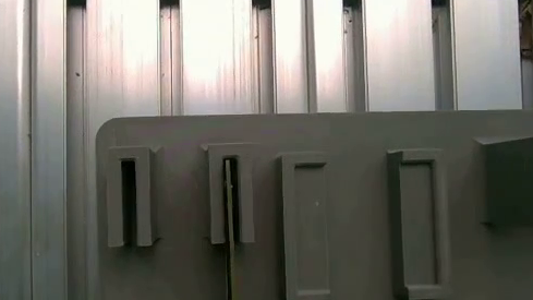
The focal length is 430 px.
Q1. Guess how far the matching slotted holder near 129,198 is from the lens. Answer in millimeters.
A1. The camera is 162mm from the matching slotted holder near 129,198.

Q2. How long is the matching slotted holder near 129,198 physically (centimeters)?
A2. It comes to about 3.7cm.

